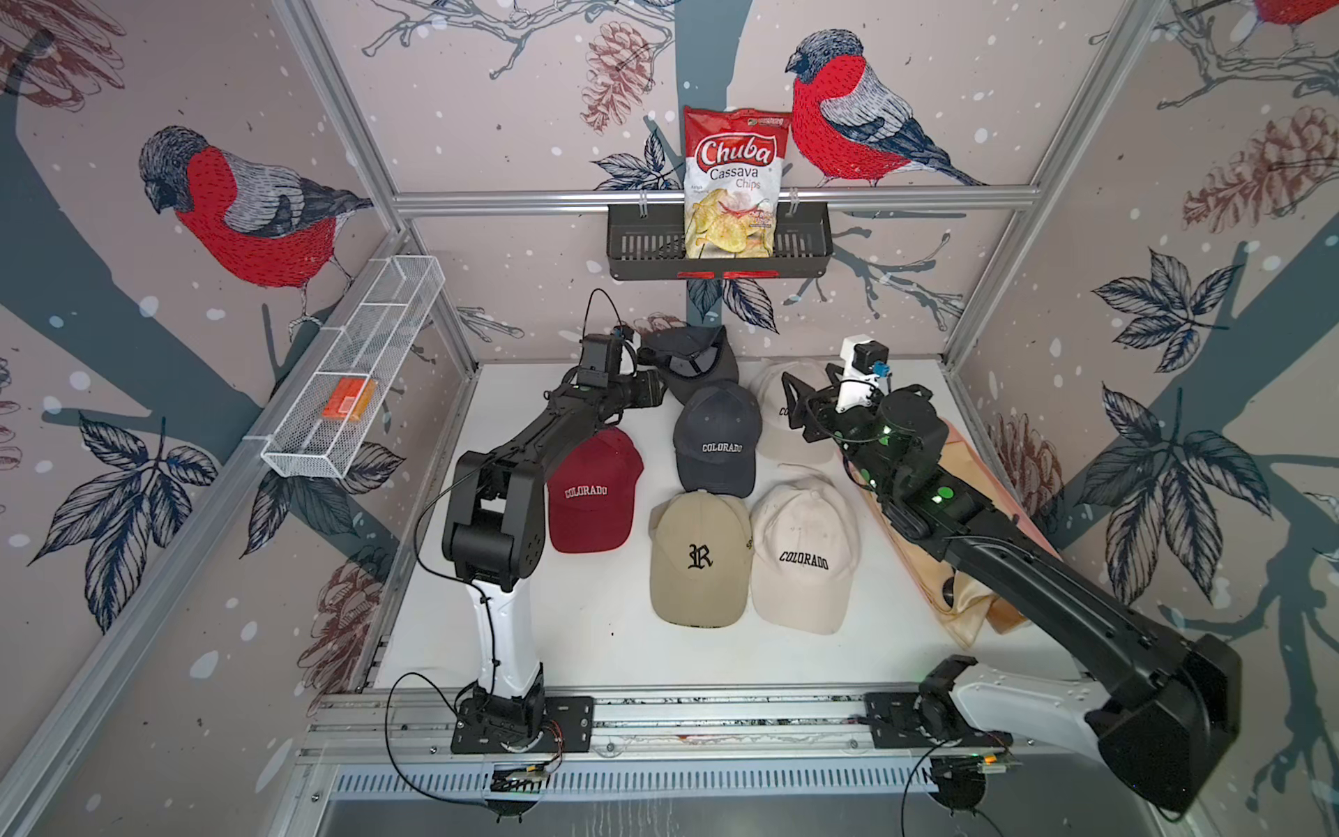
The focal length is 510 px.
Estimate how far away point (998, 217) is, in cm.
101.7
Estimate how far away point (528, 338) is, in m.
1.230
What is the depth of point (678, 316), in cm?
120.5
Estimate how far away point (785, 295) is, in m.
1.175
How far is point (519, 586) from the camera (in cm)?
56.3
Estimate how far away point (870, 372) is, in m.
0.581
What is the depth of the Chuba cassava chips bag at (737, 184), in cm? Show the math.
Actual span ≈ 25.0 cm
Endpoints: (737, 108), (737, 259)
Span in the image = 259 - 108 = 151 px
Depth = focal length × actual span / span in the image = 510 × 25.0 / 151 = 84.4 cm
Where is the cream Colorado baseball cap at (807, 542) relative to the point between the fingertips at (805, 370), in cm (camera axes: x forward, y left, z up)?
14.3, -3.7, -28.3
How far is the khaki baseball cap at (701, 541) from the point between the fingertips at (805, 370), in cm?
34.5
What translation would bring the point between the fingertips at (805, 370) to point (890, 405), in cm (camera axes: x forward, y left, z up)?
-18.1, -4.7, -5.0
